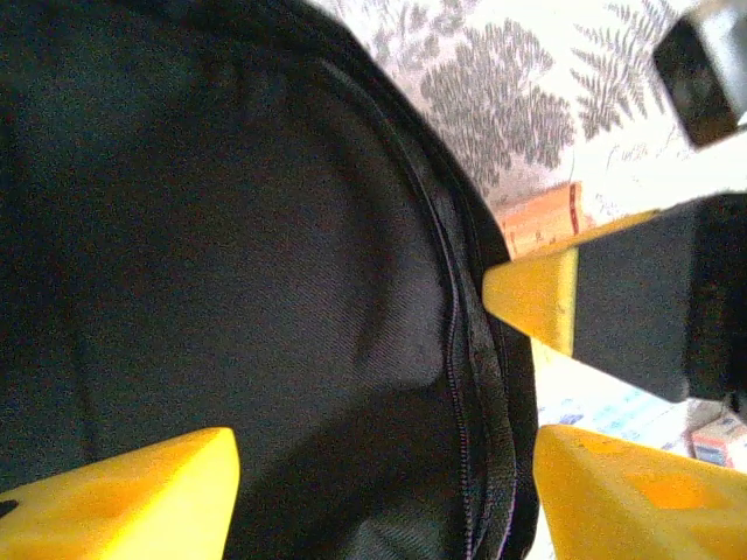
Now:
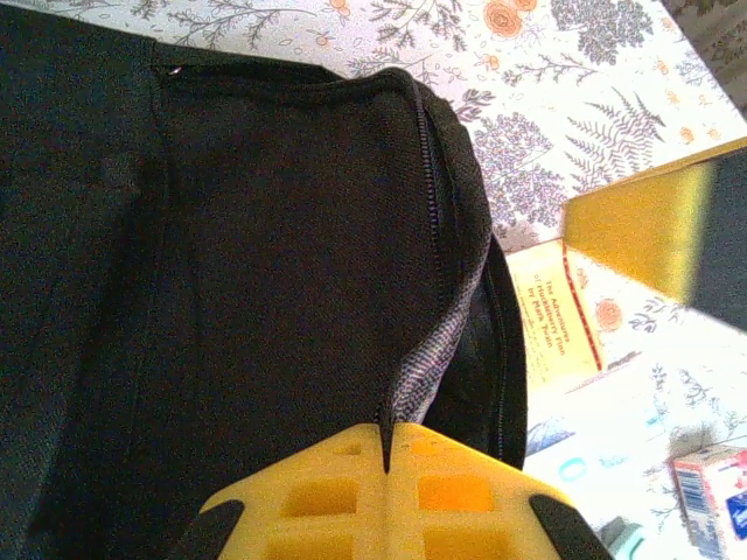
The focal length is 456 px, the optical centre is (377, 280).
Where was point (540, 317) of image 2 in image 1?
hidden
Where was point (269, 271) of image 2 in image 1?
[175, 267]
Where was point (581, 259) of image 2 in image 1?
[590, 208]
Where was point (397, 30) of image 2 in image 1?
out of view
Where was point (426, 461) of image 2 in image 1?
on the gripper
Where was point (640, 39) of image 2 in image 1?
out of view
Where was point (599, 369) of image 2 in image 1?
hidden
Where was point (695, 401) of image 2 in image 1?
hidden
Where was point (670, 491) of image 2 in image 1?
hidden
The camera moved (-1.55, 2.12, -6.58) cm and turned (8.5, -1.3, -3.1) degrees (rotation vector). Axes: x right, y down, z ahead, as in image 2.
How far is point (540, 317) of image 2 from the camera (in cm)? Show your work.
Same point in image 1: hidden, so can't triangulate
Estimated depth ≈ 32.7 cm
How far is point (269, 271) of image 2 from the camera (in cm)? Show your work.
Same point in image 1: (175, 267)
Lens distortion: small
Without the rotation = (175, 267) rotated by (-8.5, 1.3, 3.1) degrees = (185, 324)
Parallax in x = 185 - 269 = -84 px
Pixels from centre = 185 - 377 = -192 px
Depth = (focal length × move right - pixels from centre × move ahead) / parallax = (456 × (-1.55) - (-192) × (-6.58)) / (-84) = (-706.8 - 1263.36) / (-84) = -1970.16 / (-84) = 23.5 cm
